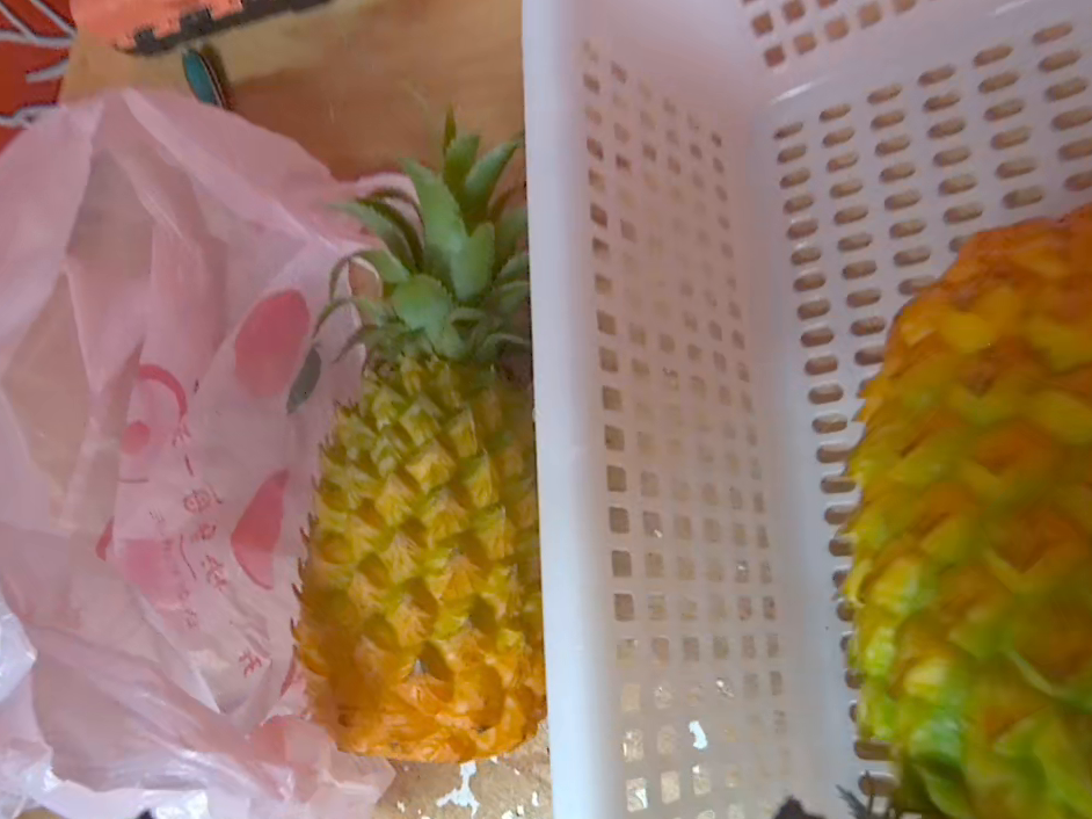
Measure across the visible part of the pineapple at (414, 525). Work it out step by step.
Physical size ≈ 19.0 cm
Edge pixels: (402, 193), (424, 761)
Size in the image = √((424 − 402)² + (761 − 193)²) = 568 px
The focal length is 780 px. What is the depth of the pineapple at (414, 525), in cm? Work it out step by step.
Depth = focal length × physical size / size in the image = 780 × 19.0 / 568 = 26.1 cm
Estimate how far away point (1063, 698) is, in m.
0.13
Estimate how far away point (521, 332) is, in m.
0.28
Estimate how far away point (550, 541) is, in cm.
20.1
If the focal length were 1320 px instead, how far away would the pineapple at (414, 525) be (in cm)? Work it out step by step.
Depth = focal length × physical size / size in the image = 1320 × 19.0 / 568 = 44.2 cm
